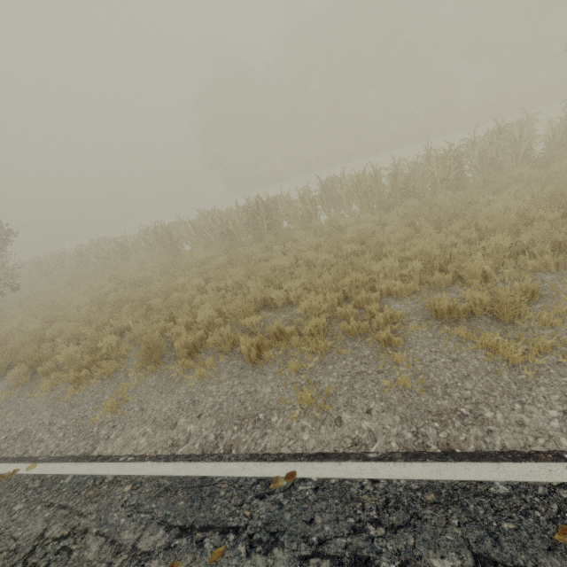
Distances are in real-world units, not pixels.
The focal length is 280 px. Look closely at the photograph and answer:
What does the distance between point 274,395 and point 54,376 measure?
5756 mm

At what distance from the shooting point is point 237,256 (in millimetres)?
10938

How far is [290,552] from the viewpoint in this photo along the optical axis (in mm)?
2381

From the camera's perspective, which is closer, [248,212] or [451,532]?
[451,532]

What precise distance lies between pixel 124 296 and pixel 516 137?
14512 mm

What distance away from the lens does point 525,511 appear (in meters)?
2.19

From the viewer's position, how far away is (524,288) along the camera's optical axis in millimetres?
4023

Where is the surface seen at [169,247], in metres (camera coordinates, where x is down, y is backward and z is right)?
(-1.82, -14.41, -5.79)

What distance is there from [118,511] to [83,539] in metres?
0.35

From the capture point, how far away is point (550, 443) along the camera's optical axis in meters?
2.64

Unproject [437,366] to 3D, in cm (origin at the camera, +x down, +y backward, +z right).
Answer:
(112, -385, 209)

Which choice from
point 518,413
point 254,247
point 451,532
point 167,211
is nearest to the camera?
point 451,532

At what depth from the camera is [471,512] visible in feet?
7.47

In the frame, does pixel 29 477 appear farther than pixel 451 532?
Yes

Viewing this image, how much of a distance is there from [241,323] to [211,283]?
2.95m

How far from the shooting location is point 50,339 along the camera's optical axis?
9.05m

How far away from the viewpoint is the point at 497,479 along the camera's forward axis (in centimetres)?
243

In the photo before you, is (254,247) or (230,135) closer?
(254,247)

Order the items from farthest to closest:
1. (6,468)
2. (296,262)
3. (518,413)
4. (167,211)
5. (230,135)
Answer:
(167,211) > (230,135) > (296,262) > (6,468) > (518,413)

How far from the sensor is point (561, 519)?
2092mm
